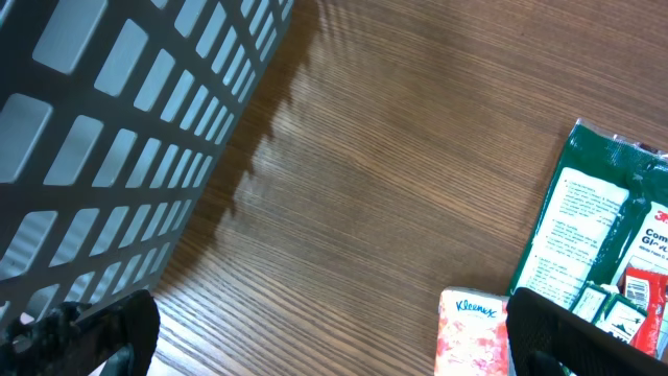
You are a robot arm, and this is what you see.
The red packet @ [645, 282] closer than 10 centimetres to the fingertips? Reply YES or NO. NO
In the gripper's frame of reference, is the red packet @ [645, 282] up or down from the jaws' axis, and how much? 11.2 centimetres down
